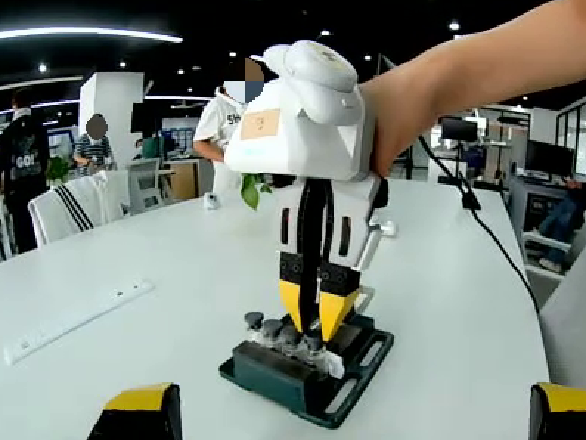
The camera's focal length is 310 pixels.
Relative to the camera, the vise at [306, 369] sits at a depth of 22.6cm.
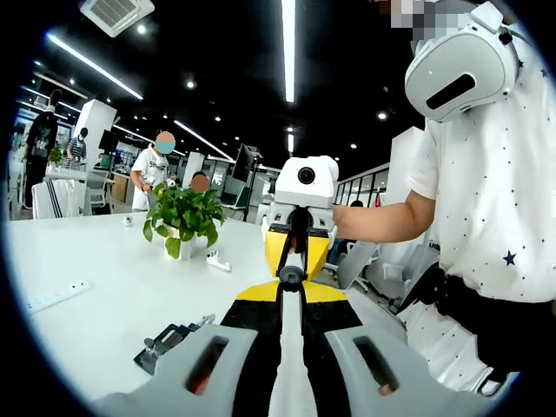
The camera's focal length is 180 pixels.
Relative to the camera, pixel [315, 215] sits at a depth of 23.7cm.
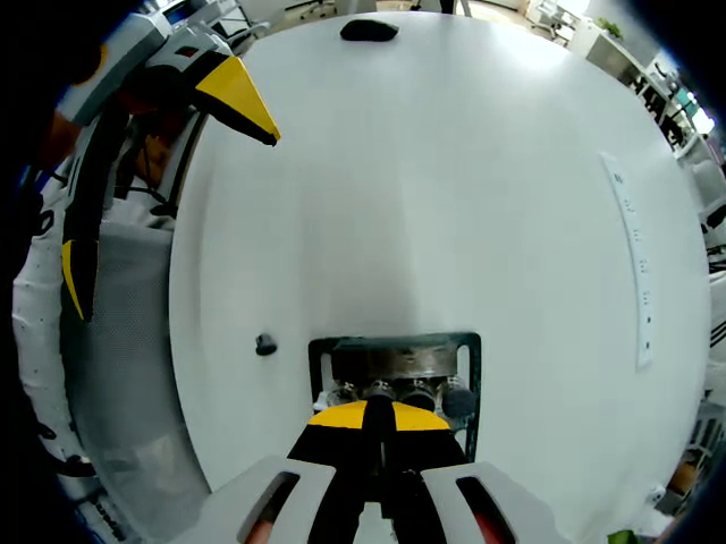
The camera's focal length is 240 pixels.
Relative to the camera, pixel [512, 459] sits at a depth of 16.2cm.
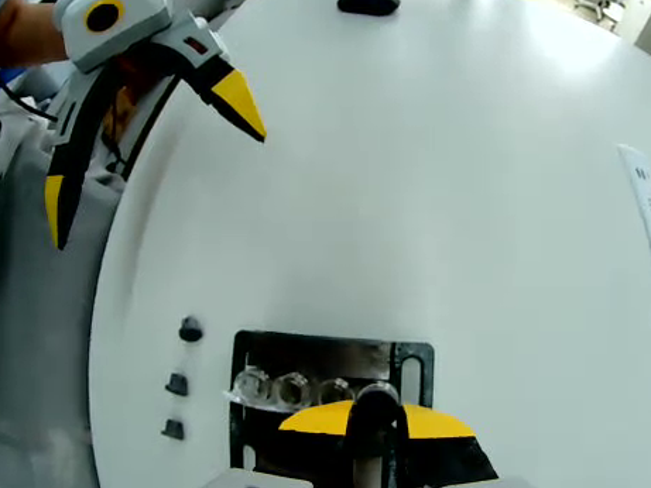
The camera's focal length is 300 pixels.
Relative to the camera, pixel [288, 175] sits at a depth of 24.9cm.
